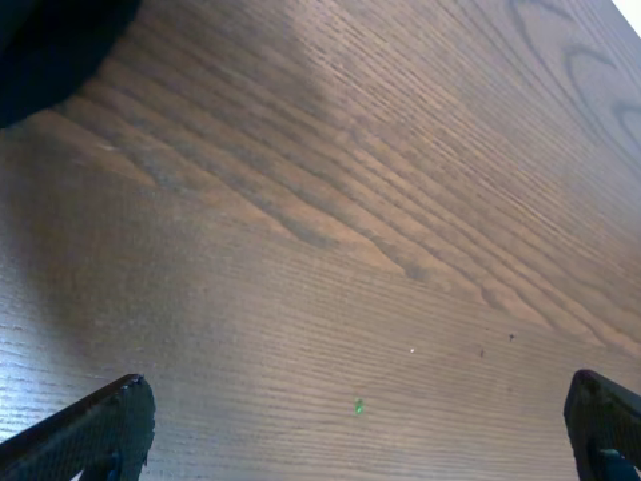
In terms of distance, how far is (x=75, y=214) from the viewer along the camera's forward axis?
19.1 centimetres

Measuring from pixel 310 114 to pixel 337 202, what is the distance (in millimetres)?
53

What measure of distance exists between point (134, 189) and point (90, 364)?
0.258ft

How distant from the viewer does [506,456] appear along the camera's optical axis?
0.341 meters

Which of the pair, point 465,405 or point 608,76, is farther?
point 608,76

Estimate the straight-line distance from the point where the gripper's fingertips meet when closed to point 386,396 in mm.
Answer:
198

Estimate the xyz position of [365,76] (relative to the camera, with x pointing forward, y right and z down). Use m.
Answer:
(0.268, 0.028, -0.102)

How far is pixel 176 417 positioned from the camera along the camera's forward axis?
0.212 meters

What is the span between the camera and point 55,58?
0.174m

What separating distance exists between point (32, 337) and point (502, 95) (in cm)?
34.3

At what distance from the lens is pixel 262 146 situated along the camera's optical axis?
23.4 cm

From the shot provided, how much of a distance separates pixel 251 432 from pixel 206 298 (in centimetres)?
7.6

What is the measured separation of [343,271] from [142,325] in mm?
113

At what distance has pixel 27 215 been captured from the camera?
182mm

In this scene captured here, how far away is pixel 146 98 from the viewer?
0.205 m

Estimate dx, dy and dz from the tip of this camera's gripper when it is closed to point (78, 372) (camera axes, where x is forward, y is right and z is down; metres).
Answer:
(0.096, -0.109, 0.022)

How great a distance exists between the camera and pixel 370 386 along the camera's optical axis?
27.0 centimetres

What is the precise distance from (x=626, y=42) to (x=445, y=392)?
0.432 metres

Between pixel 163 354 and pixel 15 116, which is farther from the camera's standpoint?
pixel 163 354

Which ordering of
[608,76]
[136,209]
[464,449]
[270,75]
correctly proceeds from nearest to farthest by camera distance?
1. [136,209]
2. [270,75]
3. [464,449]
4. [608,76]

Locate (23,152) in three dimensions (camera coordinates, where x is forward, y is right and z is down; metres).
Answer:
(0.182, -0.119, -0.035)

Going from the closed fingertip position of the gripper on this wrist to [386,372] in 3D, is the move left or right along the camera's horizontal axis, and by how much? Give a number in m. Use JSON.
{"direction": "right", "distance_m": 0.037}

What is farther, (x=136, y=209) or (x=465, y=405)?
(x=465, y=405)

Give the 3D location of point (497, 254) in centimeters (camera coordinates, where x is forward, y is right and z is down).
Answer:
(33.4, 14.0, 1.1)

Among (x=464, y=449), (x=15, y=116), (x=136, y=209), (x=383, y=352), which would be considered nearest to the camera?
(x=15, y=116)

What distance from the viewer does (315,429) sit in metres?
0.251

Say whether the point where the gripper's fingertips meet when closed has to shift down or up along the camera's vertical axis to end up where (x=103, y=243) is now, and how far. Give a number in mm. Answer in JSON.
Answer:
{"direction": "up", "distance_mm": 32}
